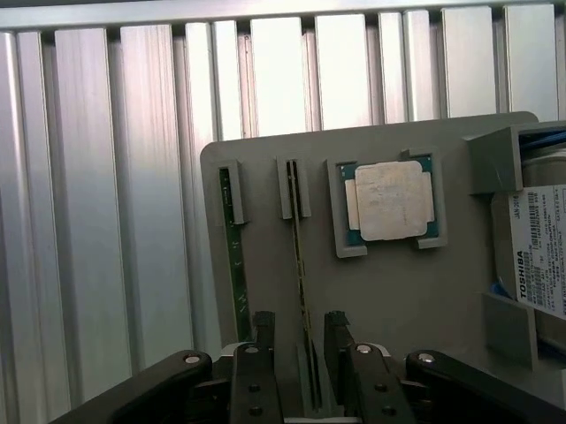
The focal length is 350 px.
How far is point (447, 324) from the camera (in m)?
0.208
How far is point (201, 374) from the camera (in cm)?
9.6
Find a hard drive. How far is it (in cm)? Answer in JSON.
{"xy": [540, 256], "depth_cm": 16.6}
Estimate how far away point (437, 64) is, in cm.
21.4
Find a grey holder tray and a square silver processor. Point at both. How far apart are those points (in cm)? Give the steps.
Grey holder tray: at (415, 292), depth ≈ 20.7 cm
Square silver processor: at (388, 200), depth ≈ 19.4 cm
Offset in the image plane ≈ 5.8 cm
Depth offset = 20.7 − 19.4 = 1.3 cm
Straight-line distance = √(offset in the image plane² + depth offset²) = √(5.8² + 1.3²) = 5.9 cm
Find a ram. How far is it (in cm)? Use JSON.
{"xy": [300, 256], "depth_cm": 19.8}
